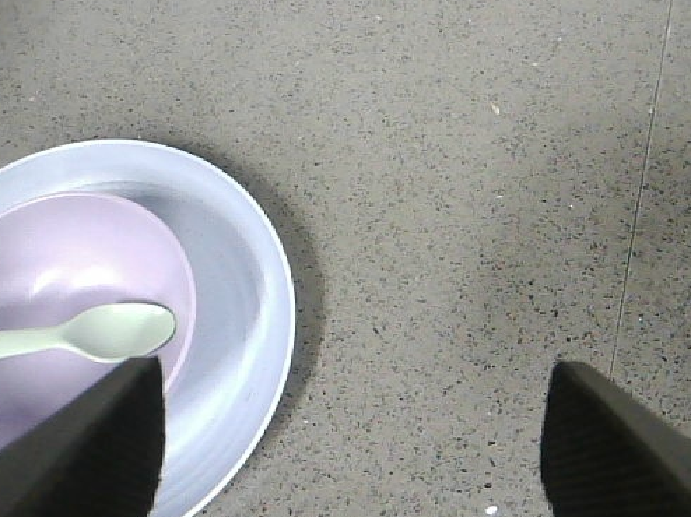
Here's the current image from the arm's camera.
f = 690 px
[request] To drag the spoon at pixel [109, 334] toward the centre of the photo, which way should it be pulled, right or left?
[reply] right
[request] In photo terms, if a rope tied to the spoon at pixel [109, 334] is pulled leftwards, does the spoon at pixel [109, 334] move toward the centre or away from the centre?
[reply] away from the centre
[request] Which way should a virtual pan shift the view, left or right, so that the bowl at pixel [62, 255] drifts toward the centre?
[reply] left
